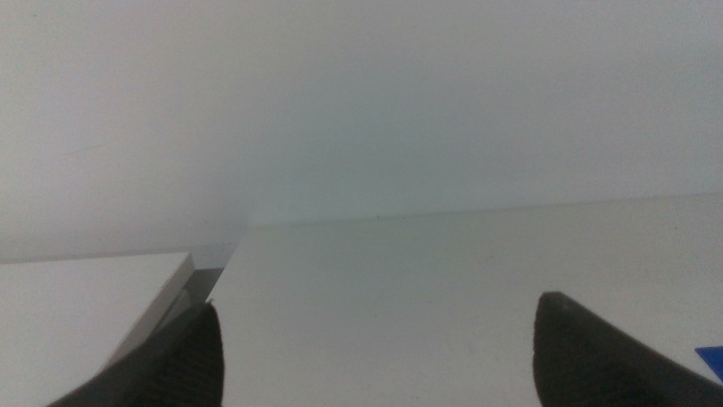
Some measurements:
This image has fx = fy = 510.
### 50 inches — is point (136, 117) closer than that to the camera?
yes

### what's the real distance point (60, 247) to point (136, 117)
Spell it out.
nine inches

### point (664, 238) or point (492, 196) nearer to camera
point (664, 238)

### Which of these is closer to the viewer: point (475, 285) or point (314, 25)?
point (475, 285)

